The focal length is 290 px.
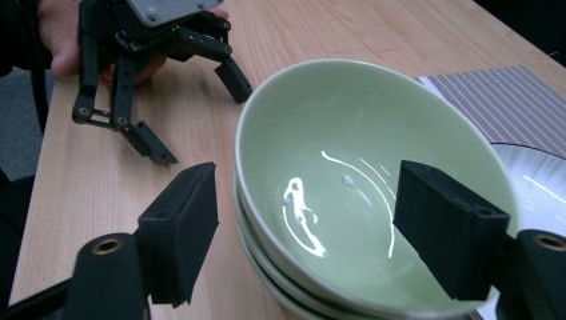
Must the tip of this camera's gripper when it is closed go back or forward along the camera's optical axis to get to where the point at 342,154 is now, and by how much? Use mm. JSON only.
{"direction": "forward", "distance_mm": 73}

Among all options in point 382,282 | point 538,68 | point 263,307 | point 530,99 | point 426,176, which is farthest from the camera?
point 538,68

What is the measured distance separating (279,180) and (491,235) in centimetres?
11.7

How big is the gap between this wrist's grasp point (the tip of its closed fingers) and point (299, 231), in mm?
65

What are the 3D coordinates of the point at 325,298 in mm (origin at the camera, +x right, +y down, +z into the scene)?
(16, 50, 105)

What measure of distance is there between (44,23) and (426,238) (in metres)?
0.292

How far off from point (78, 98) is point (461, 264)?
22.1 centimetres

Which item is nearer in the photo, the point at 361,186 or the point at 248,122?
the point at 248,122

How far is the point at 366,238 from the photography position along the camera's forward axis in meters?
0.171

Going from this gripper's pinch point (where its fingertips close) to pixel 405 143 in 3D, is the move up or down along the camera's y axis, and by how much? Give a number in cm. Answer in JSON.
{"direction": "up", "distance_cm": 1.9}

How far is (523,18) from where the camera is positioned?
1.152 m

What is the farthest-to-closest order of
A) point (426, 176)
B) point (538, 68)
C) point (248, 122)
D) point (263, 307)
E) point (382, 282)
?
point (538, 68)
point (263, 307)
point (382, 282)
point (248, 122)
point (426, 176)

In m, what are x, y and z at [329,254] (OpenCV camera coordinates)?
(0.027, 0.053, 0.164)

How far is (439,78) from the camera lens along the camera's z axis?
345 millimetres

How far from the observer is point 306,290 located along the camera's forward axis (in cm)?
10.9

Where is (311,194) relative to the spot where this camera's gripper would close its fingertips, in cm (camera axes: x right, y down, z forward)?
(0.9, 1.2, 6.7)

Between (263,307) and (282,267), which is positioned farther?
(263,307)

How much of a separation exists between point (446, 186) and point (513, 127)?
301mm

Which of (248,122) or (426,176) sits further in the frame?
(248,122)

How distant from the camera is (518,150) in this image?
0.801ft

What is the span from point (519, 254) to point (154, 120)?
268 mm

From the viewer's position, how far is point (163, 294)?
0.070m

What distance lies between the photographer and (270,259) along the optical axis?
114 mm

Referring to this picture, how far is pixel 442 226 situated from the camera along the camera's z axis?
7.9 cm

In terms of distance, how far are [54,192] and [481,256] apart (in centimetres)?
26.1

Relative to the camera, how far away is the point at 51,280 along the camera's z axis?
17.9cm

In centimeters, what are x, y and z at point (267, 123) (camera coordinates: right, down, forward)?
(-0.7, -2.0, 15.3)
